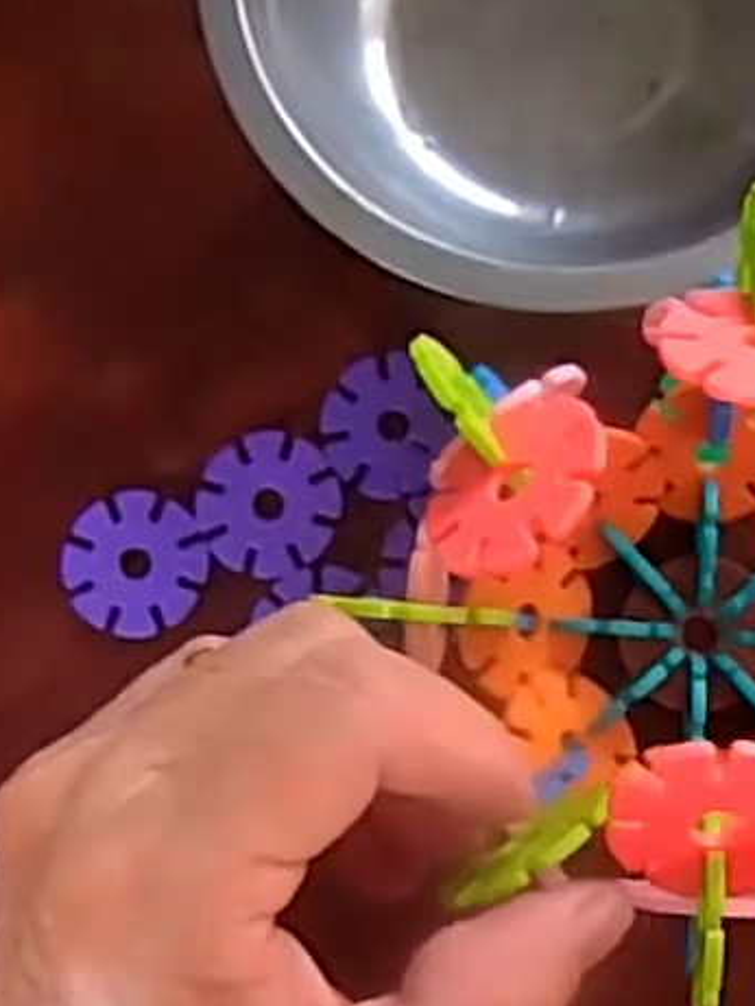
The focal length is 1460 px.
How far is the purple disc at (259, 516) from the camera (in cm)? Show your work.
Edge pixels: (270, 430), (270, 585)
Real size ≈ 3.4 cm
Size in the image = 585 - 430 = 155 px
Distance = focal length × real size / size in the image = 1460 × 3.4 / 155 = 32.0 cm
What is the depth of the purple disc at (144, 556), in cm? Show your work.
Edge pixels: (136, 489), (136, 642)
Real size ≈ 3.4 cm
Size in the image = 642 - 489 = 153 px
Distance = focal length × real size / size in the image = 1460 × 3.4 / 153 = 32.4 cm
